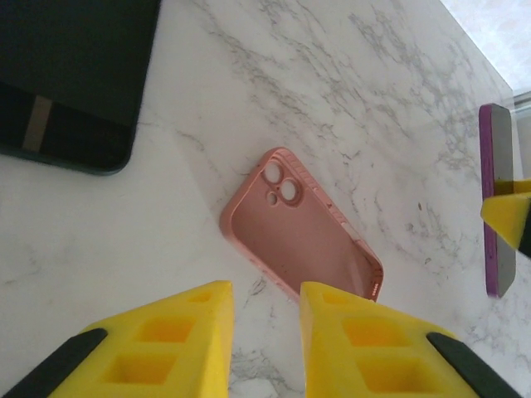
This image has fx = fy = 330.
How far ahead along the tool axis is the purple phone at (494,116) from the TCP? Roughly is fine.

About 17 cm.

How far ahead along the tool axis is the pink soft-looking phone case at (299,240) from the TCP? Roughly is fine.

About 12 cm.

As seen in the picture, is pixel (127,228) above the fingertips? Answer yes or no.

Yes.

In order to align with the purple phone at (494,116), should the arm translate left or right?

Right.

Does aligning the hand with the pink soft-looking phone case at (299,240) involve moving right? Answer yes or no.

Yes.

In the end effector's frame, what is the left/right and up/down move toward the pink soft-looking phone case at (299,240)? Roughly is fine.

2 cm right, then 7 cm down.

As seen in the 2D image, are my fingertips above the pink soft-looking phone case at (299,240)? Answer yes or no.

No.

